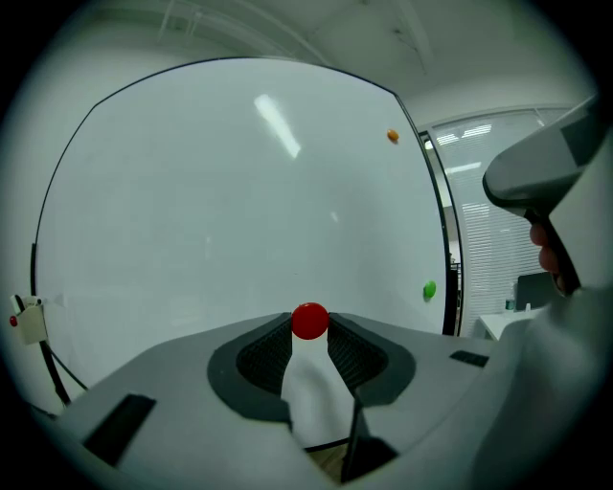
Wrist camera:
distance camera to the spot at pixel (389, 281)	185 millimetres
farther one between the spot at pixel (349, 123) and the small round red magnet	The spot at pixel (349, 123)
